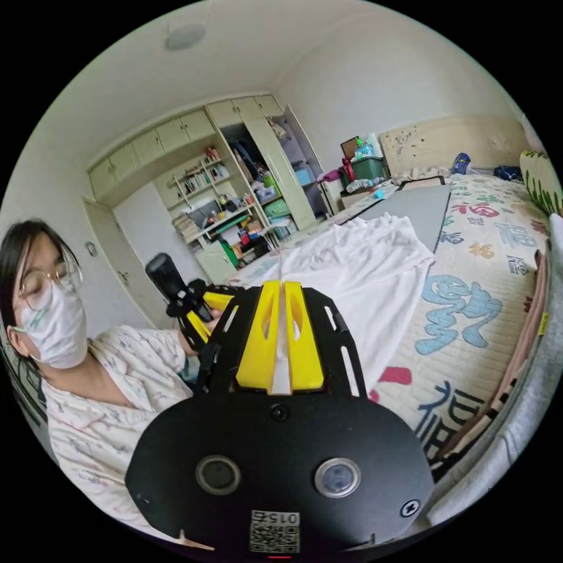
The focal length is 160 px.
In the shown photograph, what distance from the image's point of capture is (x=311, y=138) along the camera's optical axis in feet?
9.862

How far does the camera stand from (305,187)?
396.2 centimetres

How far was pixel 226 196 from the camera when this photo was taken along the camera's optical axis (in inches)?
144.87

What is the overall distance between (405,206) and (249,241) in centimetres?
355.3

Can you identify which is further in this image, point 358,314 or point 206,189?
point 206,189

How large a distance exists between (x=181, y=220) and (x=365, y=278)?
358.0 centimetres

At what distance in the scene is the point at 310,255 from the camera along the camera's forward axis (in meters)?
0.860

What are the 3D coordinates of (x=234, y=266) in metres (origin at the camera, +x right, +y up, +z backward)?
(-1.118, 0.411, -3.788)

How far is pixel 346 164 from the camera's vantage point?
2503 millimetres

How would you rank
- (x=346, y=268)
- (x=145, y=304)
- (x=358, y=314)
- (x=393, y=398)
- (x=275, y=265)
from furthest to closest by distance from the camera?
(x=145, y=304) → (x=275, y=265) → (x=346, y=268) → (x=358, y=314) → (x=393, y=398)

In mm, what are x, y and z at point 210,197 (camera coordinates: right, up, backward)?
(-1786, 2146, -3546)

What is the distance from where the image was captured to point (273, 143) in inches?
123.48

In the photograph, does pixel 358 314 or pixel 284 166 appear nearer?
pixel 358 314

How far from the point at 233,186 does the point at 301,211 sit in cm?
187.9

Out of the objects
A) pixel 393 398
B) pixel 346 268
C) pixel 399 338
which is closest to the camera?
pixel 393 398

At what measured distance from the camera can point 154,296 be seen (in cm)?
308.7

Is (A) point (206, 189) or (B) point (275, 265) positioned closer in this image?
(B) point (275, 265)

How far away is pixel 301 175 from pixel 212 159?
2343 millimetres

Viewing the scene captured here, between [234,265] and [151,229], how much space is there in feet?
7.723

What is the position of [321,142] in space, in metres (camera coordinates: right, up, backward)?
(0.911, 3.258, -2.906)

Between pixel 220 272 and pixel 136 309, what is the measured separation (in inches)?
76.57

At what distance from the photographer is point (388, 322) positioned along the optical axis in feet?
1.062

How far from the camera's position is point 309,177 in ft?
12.532
